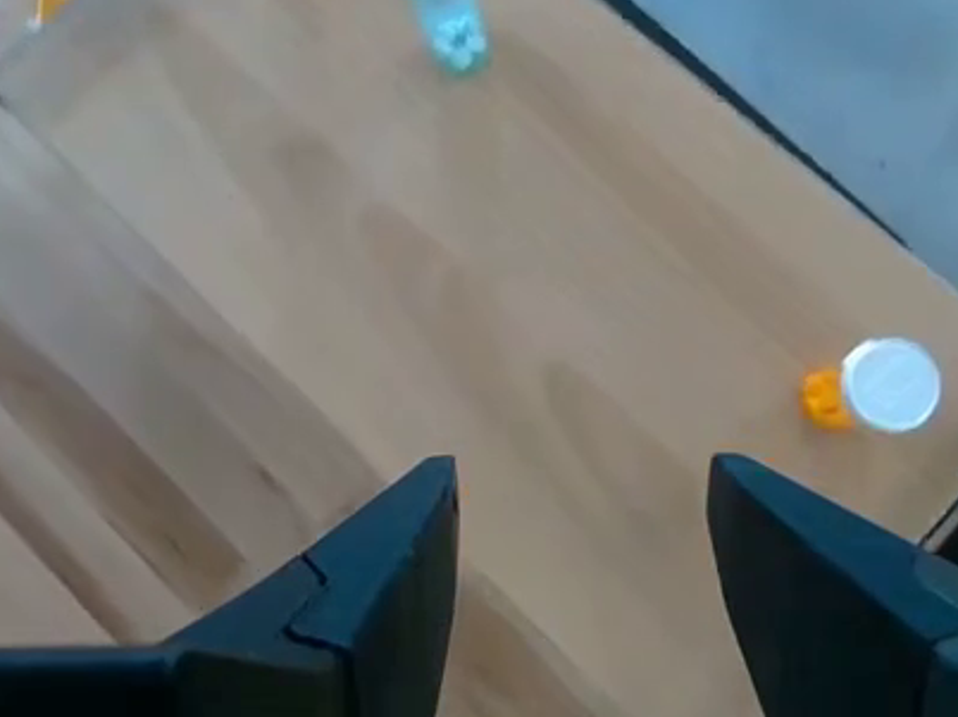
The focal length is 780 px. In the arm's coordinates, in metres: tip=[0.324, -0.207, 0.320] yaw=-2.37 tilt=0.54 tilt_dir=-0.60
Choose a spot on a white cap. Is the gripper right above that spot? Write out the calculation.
White cap: at (892, 377)
Spot straight below the gripper: (609, 487)
Offset right in the image ≈ 0.087 m
Offset up in the image ≈ 0.033 m
Image right, in the arm's axes = (cos(yaw), sin(yaw)) = (cos(-2.37), sin(-2.37)) = (-0.717, -0.697)
Image up, in the arm's axes = (-sin(yaw), cos(yaw)) = (0.697, -0.717)
Move = offset right × image right + offset up × image up = 0.087 × (-0.717, -0.697) + 0.033 × (0.697, -0.717) = (-0.039, -0.084) m
Target = tip + move = (0.324, -0.207) + (-0.039, -0.084) = (0.285, -0.291) m
Length of the move = √((-0.039)² + (-0.084)²) = 0.093 m
Lined up (within 0.02 m)? 0.093 ≥ 0.02, so no
